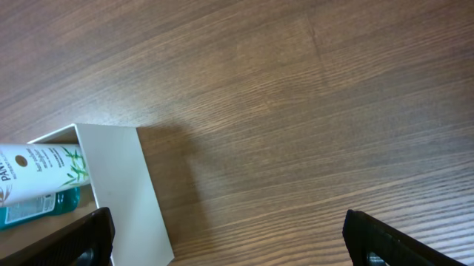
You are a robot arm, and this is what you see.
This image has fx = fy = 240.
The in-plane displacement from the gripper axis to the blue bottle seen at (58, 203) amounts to 235 millimetres to the left and 146 millimetres down.
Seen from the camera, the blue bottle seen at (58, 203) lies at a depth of 315 millimetres.
